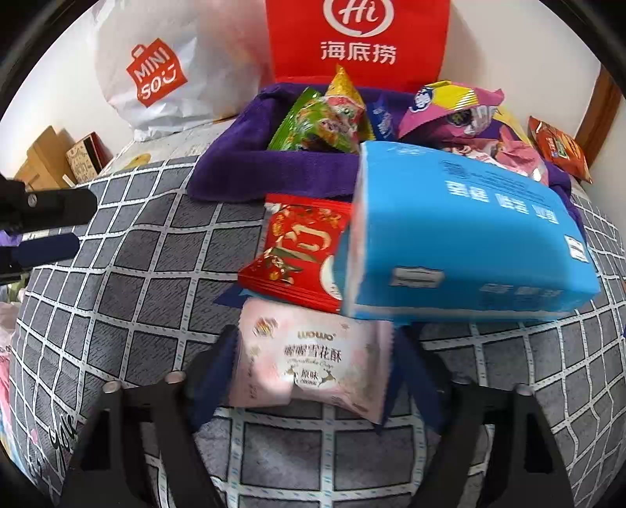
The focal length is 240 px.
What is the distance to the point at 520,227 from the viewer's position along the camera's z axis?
81 millimetres

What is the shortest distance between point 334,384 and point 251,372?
0.04 metres

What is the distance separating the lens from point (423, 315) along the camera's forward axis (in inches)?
4.27

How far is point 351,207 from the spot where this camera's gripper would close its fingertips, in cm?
7.8

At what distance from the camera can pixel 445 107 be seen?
0.488 feet

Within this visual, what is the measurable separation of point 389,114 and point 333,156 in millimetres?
96

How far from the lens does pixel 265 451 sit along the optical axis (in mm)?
84

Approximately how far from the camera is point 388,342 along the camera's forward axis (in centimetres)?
11.2

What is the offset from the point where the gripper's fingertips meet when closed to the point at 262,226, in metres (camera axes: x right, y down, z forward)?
(-0.037, -0.063, 0.025)

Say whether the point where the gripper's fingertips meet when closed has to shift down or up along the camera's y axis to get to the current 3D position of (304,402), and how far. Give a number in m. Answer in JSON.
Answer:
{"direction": "down", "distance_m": 0.026}

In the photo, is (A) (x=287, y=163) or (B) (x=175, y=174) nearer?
(A) (x=287, y=163)

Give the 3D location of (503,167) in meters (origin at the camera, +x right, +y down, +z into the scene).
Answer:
(0.157, -0.084, 0.147)

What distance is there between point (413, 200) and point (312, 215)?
6.1 cm

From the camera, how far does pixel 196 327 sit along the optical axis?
12.0 centimetres

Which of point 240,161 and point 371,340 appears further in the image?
point 240,161

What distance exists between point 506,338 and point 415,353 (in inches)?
3.19

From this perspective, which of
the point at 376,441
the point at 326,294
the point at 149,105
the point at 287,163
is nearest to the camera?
the point at 376,441

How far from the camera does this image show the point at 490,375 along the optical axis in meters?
0.10

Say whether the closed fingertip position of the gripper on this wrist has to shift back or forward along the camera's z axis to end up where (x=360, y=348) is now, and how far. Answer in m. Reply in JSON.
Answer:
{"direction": "back", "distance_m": 0.028}

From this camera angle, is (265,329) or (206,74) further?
(206,74)

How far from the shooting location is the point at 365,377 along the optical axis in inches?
3.71

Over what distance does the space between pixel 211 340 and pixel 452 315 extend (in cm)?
12.4

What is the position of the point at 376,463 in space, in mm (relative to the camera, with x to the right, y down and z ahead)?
(26, 90, 80)

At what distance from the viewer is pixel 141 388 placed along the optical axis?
6.0cm

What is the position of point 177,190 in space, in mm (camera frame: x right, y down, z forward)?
(-121, -66, 176)

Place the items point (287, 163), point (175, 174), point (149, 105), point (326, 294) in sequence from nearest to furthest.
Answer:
point (326, 294), point (287, 163), point (175, 174), point (149, 105)

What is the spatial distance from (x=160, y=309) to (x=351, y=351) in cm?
11.5
